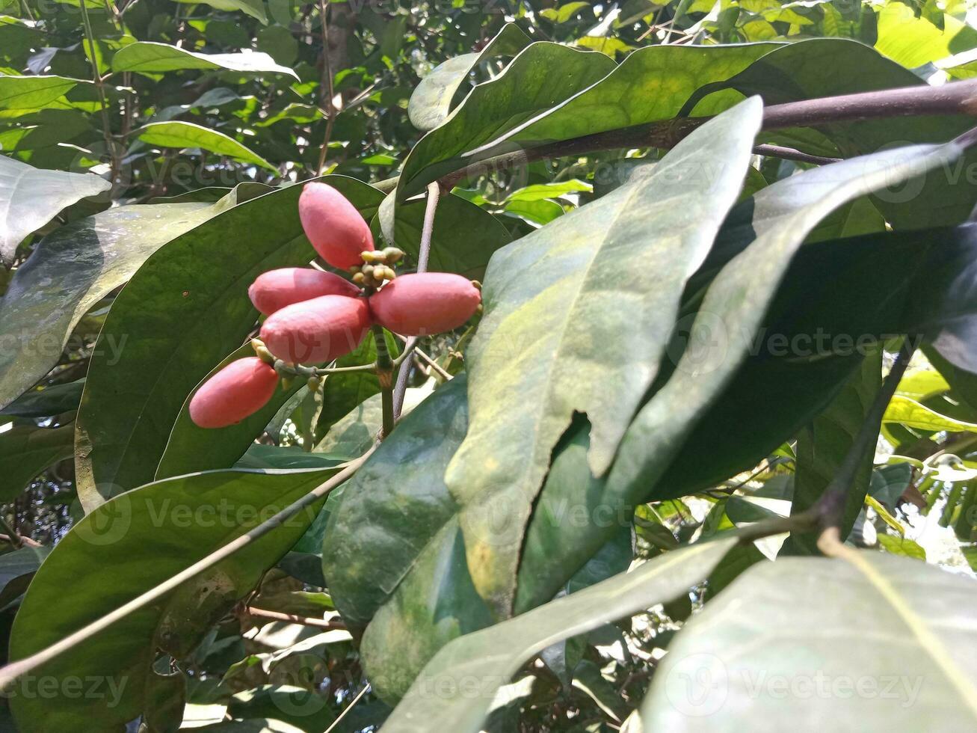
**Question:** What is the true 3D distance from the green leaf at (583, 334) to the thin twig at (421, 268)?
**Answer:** 7.6 centimeters

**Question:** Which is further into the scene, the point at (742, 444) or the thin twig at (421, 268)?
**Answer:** The thin twig at (421, 268)

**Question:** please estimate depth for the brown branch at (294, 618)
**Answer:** 39.3 centimeters

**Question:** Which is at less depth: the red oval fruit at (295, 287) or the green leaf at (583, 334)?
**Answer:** The green leaf

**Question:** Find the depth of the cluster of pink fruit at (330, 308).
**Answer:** 22.6 centimeters

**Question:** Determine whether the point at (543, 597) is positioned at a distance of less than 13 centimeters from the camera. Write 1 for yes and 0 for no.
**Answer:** 0

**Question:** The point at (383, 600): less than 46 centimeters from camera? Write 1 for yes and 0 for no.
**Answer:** 1

